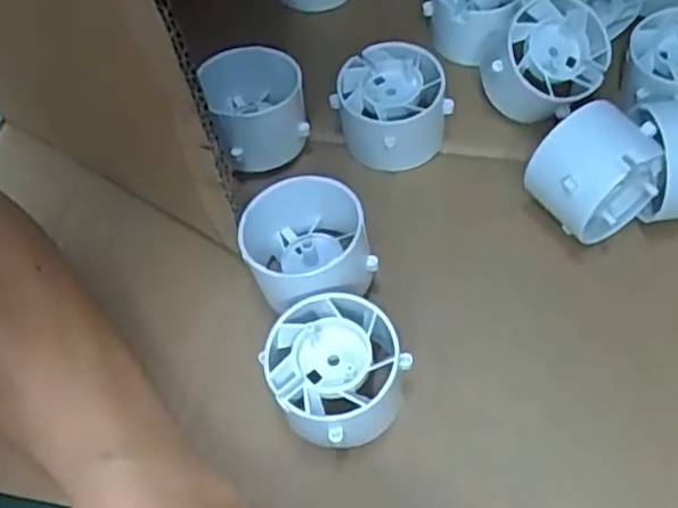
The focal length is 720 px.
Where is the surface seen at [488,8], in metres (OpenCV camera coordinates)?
(0.070, -0.116, 0.338)

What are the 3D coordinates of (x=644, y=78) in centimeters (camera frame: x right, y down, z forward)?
(13.4, -7.7, 31.2)

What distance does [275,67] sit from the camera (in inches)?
13.47

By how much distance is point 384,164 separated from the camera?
333 mm

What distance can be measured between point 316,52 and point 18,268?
0.719ft

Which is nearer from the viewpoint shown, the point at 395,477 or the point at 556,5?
the point at 395,477

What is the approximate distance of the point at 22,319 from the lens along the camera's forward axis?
0.264 meters

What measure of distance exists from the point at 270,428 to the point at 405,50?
0.173 metres

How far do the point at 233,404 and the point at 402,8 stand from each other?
9.51 inches

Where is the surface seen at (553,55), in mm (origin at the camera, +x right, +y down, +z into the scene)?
(95, -88, 316)

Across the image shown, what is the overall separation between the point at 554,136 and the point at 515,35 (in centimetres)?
5.4

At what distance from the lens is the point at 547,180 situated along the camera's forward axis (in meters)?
0.292

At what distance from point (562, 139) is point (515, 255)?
0.180 ft

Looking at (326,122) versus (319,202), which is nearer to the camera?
(319,202)

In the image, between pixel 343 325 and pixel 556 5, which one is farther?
pixel 556 5

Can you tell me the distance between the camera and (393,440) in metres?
0.278

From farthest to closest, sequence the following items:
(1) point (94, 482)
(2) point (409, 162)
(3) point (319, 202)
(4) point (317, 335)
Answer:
1. (2) point (409, 162)
2. (3) point (319, 202)
3. (4) point (317, 335)
4. (1) point (94, 482)

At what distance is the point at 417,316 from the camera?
0.996 feet

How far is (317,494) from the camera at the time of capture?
262 millimetres

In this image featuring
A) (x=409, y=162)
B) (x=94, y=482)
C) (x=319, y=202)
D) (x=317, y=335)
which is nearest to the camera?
(x=94, y=482)

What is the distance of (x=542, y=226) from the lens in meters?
0.316

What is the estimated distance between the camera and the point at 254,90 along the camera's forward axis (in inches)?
13.82
